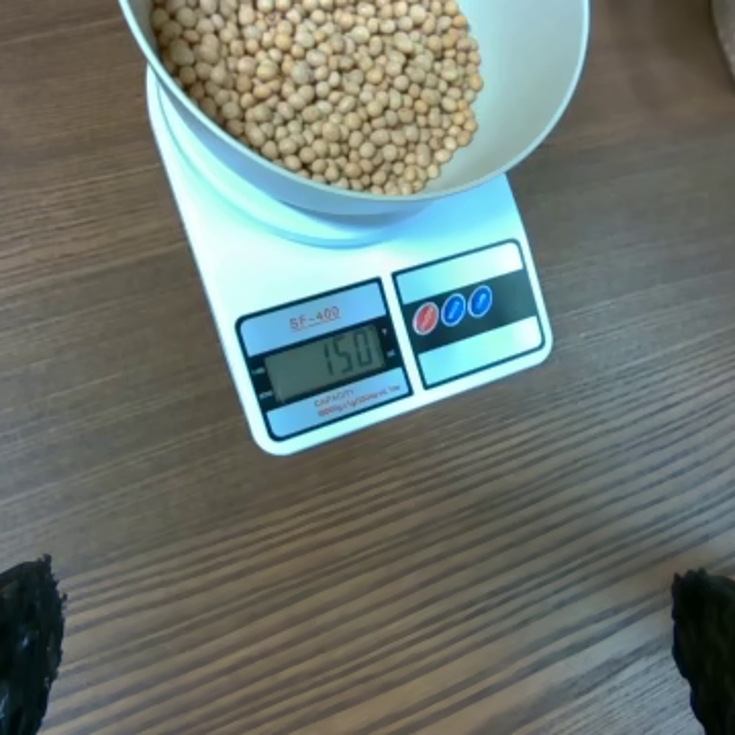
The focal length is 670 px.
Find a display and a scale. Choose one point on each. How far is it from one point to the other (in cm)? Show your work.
Display: pixel (337, 358), depth ≈ 29.2 cm
Scale: pixel (378, 309), depth ≈ 29.8 cm
Difference in the image plane ≈ 2.8 cm
Depth difference = 29.8 − 29.2 = 0.6 cm
Straight-line distance = √(difference in the image plane² + depth difference²) = √(2.8² + 0.6²) = 2.9 cm
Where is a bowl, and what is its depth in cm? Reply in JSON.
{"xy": [533, 33], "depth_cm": 26.6}
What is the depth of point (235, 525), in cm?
28.9
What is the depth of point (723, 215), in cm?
38.3
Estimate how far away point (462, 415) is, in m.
0.32
